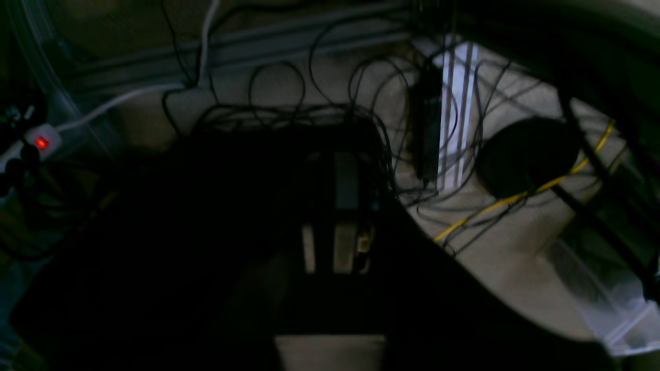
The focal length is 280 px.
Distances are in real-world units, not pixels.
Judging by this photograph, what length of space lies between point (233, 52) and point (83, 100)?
35.4 cm

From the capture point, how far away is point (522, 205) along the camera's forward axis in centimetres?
76.9

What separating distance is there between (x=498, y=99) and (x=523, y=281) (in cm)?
64.8

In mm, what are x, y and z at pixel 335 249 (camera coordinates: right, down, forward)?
(0, 21, 95)

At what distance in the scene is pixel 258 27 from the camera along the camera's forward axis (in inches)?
21.13

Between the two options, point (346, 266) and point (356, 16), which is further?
point (356, 16)

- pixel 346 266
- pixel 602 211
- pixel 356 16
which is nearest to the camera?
pixel 346 266

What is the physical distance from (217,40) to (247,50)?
0.197ft

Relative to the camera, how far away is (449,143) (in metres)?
0.646

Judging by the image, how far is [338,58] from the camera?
574 millimetres

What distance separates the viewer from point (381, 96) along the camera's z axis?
61.1 cm

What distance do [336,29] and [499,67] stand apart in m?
0.339

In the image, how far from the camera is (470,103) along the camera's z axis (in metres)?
0.598

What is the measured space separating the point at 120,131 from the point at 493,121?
35.56 inches

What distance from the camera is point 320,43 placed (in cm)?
53.8

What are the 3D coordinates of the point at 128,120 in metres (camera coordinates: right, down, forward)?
(-0.511, -0.169, 0.687)

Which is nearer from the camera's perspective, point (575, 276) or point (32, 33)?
point (32, 33)

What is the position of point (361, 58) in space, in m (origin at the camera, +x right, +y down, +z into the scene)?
(0.052, -0.265, 0.571)

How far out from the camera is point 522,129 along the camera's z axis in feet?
2.069

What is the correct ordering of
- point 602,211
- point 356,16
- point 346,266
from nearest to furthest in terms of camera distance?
point 346,266, point 356,16, point 602,211

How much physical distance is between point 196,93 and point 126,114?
0.203 meters

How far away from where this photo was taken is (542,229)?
0.808 m
